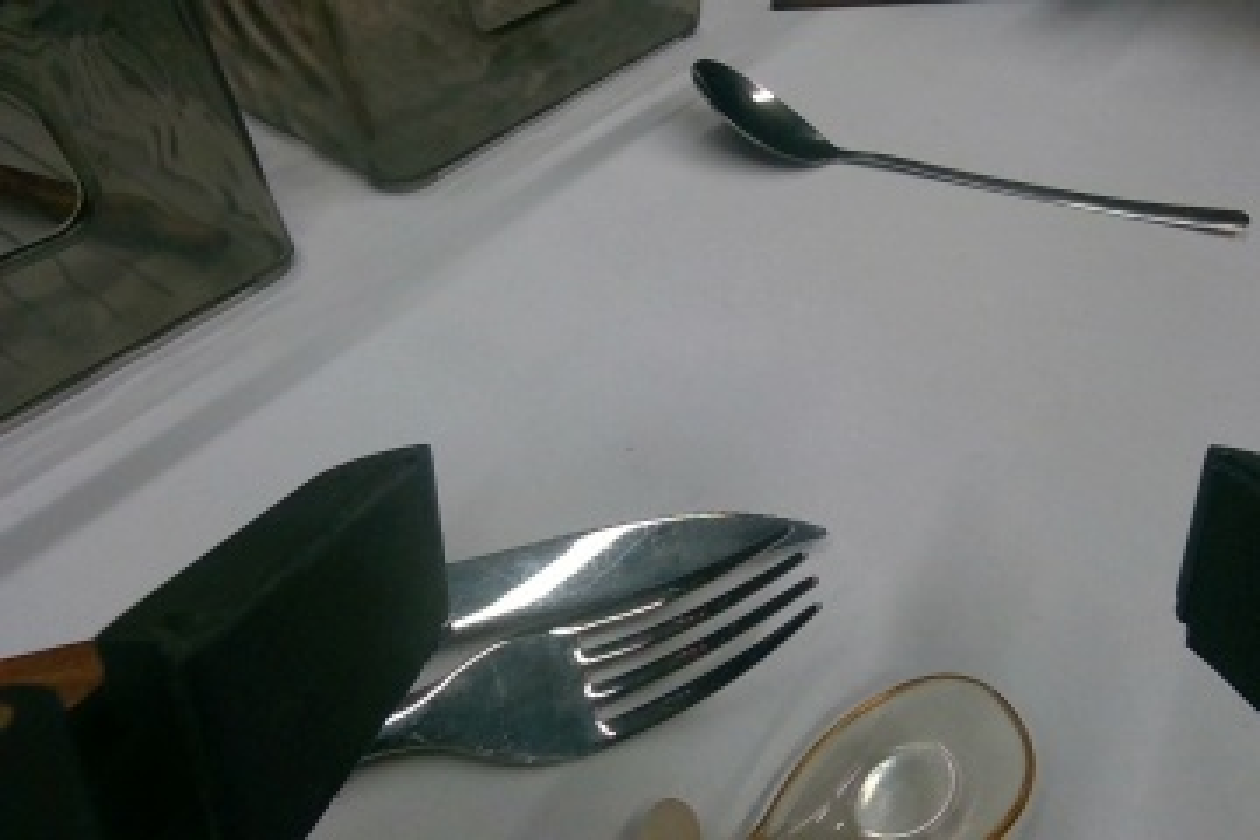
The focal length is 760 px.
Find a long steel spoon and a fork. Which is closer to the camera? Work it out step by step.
Long steel spoon: at (771, 124), depth ≈ 23.4 cm
Fork: at (523, 708), depth ≈ 12.4 cm
Comparison: 12.4 < 23.4
Closer: fork
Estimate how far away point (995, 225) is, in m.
0.233
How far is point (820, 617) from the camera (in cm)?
14.4
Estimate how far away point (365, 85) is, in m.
0.187
